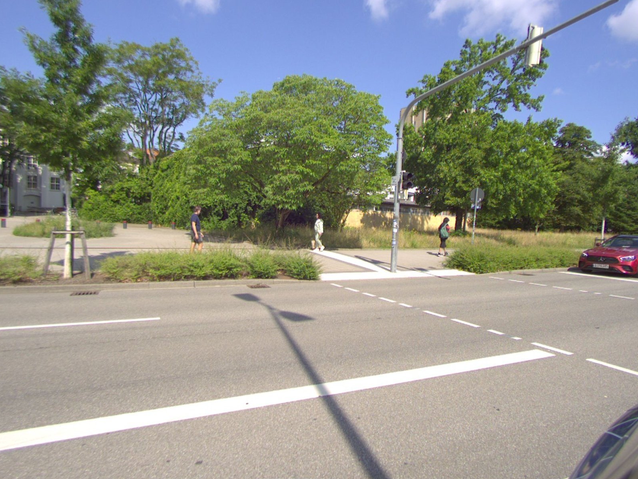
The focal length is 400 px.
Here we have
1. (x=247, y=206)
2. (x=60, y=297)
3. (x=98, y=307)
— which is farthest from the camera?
(x=247, y=206)

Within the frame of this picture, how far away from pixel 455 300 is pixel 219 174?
458 inches

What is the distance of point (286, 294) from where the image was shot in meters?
8.51

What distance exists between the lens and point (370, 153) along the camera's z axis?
18008 mm

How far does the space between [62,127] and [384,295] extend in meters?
7.74

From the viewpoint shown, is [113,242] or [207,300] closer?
[207,300]

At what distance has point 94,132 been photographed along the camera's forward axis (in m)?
8.94

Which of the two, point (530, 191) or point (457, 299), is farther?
point (530, 191)

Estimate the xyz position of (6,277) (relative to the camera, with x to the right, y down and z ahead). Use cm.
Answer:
(-649, 77, 792)

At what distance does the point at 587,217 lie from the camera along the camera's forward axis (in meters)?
40.3

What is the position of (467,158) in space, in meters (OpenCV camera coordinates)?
(9.81, -5.17, 26.79)

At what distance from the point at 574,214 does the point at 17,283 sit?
146ft

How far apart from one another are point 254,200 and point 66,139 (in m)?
20.0

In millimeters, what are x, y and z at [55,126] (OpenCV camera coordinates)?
(-5642, -2323, 8189)

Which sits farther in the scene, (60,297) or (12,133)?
(12,133)

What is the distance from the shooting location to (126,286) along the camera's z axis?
8.59 m

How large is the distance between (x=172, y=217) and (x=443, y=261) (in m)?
20.8

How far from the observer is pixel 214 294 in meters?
8.35

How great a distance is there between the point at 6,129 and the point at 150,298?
472 centimetres

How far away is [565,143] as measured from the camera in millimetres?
40562

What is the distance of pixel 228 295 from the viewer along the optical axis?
26.9 feet

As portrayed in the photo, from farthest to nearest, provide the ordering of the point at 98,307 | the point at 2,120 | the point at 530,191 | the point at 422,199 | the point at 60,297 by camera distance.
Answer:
the point at 422,199, the point at 530,191, the point at 2,120, the point at 60,297, the point at 98,307

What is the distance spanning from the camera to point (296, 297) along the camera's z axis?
8.23 meters
